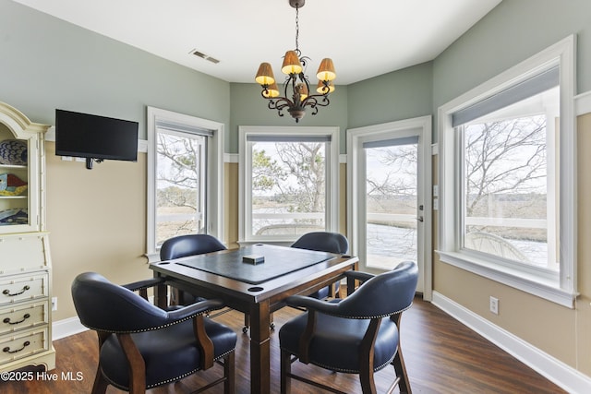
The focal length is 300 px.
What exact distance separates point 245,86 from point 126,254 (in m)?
2.48

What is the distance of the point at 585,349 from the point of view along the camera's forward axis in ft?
5.74

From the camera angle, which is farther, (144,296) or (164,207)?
(164,207)

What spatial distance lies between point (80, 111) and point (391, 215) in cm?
345

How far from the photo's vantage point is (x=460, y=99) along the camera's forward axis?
281 cm

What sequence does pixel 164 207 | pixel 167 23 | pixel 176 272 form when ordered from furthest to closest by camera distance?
pixel 164 207, pixel 167 23, pixel 176 272

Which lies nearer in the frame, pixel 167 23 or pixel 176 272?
pixel 176 272

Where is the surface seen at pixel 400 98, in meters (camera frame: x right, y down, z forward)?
(1.25, -1.18, 3.54)

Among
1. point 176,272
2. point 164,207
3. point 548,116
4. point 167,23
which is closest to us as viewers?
point 176,272

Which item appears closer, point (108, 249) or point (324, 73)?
point (324, 73)

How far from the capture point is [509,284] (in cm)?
227

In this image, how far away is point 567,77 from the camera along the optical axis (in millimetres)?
1829

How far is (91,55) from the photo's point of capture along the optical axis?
2705 millimetres

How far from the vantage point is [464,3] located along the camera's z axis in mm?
2318

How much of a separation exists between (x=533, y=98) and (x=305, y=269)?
2135 millimetres

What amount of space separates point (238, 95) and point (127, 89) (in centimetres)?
137

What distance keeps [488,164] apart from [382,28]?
1.57 meters

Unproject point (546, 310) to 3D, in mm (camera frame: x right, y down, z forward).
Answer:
(1693, 767, 1995)

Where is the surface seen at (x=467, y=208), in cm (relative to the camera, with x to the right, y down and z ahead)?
(173, 11, 297)

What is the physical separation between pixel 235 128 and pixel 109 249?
2045 mm

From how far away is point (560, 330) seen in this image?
1.90 metres

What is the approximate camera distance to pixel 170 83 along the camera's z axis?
330 centimetres

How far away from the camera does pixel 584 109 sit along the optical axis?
175 cm
